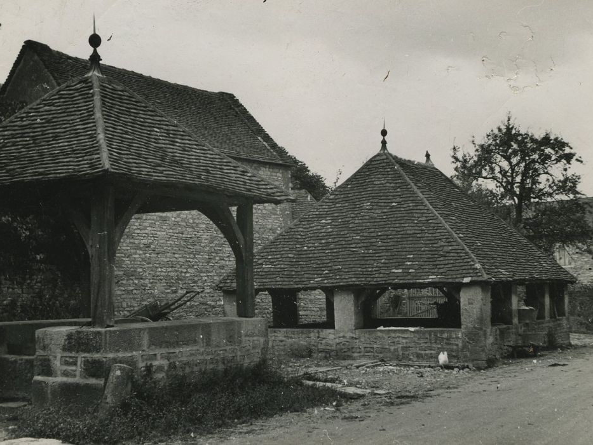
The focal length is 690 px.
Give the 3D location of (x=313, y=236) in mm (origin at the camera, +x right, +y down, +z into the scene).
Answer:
(407, 352, 16921)

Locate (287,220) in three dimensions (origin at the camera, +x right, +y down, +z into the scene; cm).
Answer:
(-35, -6, 2716)

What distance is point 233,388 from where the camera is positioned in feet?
28.3

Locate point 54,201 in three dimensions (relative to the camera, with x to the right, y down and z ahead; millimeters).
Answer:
(-3024, -259, 8618)

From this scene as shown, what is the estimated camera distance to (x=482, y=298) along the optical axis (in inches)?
541

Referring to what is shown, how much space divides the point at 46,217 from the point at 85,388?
11.1m

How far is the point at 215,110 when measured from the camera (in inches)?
1077

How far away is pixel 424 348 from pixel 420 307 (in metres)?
17.7

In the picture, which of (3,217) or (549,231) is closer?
(3,217)

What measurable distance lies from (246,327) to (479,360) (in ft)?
20.1

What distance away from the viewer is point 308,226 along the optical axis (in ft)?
57.0

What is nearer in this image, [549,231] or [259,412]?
[259,412]

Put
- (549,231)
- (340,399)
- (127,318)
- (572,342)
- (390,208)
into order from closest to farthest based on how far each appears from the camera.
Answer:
(340,399), (127,318), (390,208), (572,342), (549,231)

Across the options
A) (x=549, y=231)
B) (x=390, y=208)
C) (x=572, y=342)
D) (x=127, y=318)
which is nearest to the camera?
(x=127, y=318)

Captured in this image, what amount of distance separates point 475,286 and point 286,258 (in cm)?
471

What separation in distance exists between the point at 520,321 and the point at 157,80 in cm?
1634

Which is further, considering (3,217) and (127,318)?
(3,217)

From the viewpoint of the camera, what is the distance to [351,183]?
18184 mm

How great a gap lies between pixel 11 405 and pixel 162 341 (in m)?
2.38

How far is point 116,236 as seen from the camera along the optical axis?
8061 mm

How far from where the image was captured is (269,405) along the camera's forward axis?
834cm

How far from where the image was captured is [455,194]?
1908 cm

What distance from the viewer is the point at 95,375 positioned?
753 centimetres
